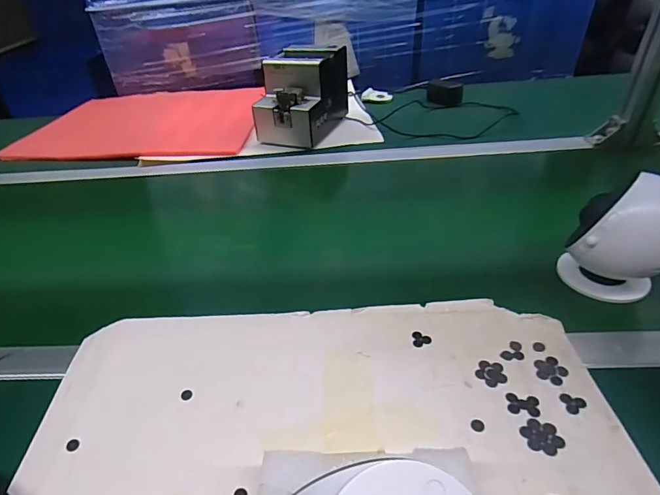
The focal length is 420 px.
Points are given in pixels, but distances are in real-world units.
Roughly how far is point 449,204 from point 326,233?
0.358 m

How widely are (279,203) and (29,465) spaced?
980 millimetres

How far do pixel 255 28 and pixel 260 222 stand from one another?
0.522 meters

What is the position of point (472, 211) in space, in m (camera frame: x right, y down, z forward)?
(0.363, -0.093, 1.136)

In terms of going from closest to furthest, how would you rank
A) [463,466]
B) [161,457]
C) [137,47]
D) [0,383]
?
1. [463,466]
2. [161,457]
3. [0,383]
4. [137,47]

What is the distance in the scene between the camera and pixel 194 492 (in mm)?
321

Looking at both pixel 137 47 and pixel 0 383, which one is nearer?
pixel 0 383

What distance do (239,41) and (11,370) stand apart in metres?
0.953

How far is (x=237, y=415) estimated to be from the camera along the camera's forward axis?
0.373 meters

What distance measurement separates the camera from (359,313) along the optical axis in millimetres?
460

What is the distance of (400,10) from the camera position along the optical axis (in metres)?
1.070

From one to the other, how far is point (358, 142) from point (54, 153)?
660 mm

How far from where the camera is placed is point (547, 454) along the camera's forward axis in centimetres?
34.9

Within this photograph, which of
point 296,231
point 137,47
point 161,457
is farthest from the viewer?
point 296,231

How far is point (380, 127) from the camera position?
87.7 cm

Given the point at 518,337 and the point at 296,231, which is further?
the point at 296,231

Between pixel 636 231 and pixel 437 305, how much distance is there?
0.639 feet

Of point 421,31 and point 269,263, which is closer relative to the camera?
point 421,31

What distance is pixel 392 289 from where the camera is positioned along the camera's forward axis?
1.282 metres

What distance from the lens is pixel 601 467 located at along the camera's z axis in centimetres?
34.1

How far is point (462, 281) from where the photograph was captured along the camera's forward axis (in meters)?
1.187

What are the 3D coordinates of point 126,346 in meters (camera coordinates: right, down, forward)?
(-0.215, 0.105, 0.430)

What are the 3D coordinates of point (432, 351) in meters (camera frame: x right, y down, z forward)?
(0.099, 0.102, 0.426)
